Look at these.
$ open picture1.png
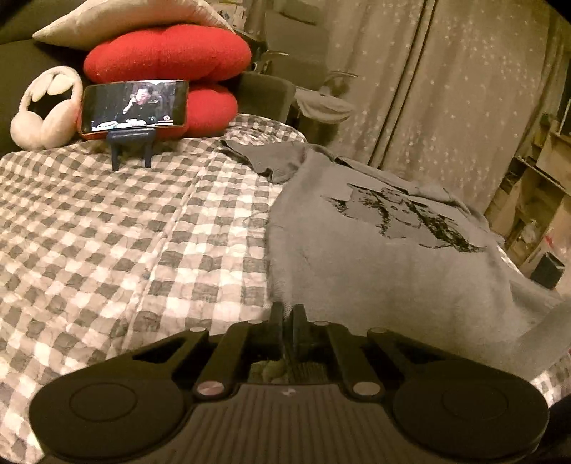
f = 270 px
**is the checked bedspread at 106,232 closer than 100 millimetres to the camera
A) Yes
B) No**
B

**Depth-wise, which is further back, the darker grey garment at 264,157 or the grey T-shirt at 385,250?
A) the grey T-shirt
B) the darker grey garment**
B

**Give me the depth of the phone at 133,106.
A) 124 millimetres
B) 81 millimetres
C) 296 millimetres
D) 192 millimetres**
C

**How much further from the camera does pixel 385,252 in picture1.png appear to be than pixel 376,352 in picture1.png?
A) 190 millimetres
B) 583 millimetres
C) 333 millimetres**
A

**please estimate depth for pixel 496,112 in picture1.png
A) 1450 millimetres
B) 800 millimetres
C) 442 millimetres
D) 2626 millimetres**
A

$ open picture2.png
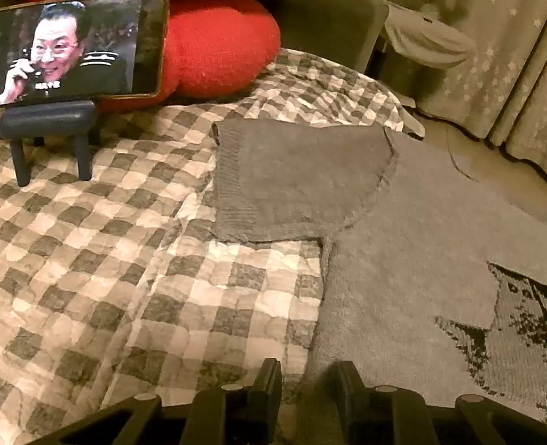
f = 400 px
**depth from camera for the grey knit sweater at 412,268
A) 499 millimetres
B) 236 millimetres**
B

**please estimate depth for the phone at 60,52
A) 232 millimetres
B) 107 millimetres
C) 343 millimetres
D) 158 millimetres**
A

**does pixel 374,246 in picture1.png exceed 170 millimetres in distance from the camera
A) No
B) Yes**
B

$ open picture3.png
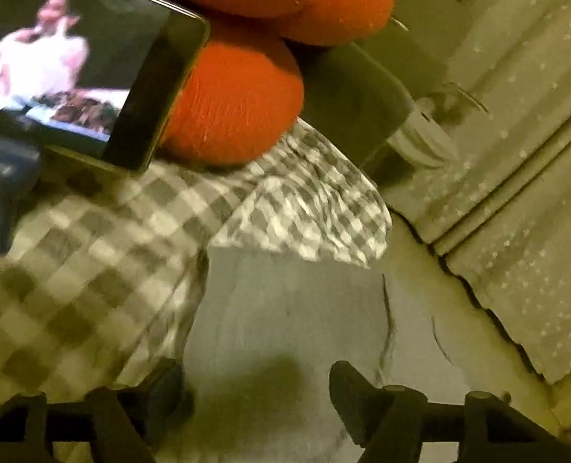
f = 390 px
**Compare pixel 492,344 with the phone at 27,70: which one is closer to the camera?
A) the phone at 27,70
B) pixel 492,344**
A

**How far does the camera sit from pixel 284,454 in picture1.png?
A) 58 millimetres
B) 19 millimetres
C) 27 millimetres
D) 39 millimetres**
D

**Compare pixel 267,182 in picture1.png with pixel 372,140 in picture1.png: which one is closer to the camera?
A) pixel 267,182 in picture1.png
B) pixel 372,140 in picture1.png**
A

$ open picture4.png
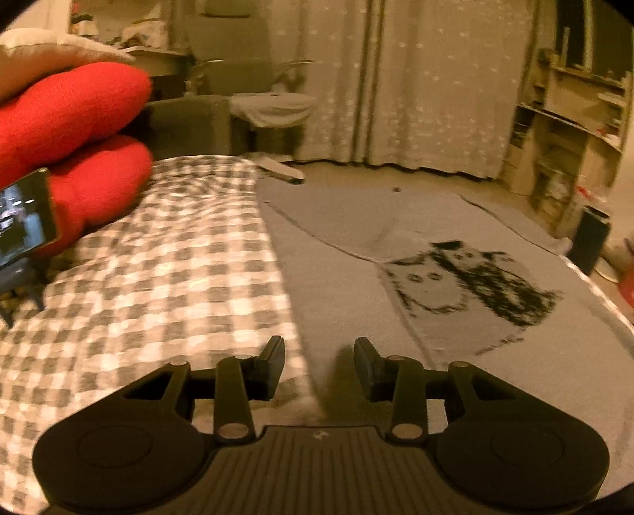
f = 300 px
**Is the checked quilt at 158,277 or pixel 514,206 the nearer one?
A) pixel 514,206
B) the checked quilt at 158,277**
B

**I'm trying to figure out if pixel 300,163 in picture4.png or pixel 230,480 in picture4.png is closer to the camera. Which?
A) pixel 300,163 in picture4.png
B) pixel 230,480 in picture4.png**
B

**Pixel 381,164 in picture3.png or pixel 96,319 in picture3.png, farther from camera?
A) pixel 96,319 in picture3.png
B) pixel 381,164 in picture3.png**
B

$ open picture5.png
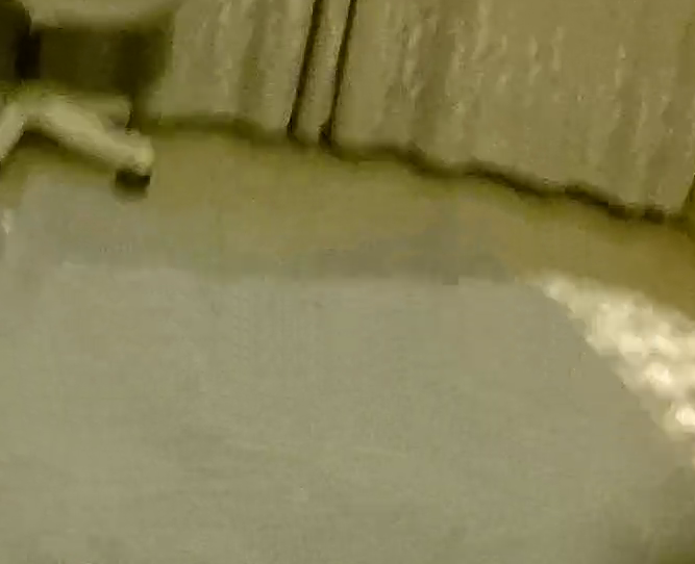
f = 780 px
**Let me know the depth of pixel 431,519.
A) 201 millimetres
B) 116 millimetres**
A

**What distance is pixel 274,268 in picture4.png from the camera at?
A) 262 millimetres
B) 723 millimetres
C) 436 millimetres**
A

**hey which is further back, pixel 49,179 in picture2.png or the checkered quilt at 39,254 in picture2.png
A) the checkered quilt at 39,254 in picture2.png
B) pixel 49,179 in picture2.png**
B

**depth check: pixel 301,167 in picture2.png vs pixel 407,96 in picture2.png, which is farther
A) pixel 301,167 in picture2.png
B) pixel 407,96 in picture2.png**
B

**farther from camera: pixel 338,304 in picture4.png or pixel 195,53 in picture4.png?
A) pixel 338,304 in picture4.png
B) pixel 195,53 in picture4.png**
B

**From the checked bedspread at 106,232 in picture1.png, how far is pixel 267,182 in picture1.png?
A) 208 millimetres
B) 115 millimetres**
A

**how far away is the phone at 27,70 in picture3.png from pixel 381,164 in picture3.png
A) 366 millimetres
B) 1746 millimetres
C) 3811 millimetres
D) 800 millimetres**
B

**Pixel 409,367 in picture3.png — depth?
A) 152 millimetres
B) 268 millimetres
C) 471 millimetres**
B

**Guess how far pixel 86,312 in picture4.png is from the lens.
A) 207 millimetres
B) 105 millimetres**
A

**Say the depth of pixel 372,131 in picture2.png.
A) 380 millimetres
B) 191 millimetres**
A

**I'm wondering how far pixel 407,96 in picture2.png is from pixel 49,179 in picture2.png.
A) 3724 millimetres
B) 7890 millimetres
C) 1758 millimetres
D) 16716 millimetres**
C

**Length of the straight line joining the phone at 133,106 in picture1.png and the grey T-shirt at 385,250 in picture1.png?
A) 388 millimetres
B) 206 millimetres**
A

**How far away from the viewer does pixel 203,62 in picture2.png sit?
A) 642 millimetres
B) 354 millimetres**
B

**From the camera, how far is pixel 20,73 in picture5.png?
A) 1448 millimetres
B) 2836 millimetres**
A

